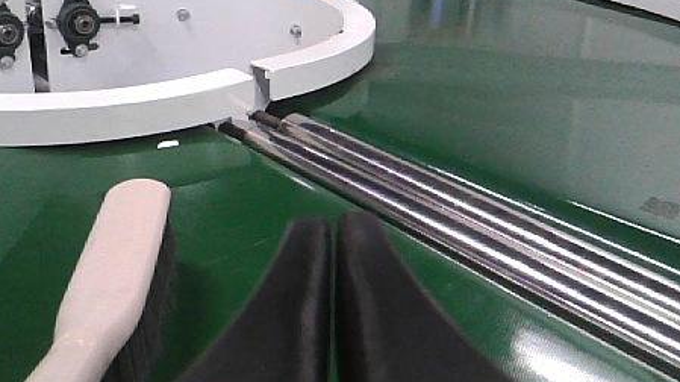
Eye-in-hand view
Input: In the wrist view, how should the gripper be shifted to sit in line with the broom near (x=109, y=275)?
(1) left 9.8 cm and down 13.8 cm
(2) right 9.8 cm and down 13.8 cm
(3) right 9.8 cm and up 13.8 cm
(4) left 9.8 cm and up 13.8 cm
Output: (1) left 9.8 cm and down 13.8 cm
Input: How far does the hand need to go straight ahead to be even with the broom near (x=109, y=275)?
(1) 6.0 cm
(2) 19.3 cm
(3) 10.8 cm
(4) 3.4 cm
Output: (2) 19.3 cm
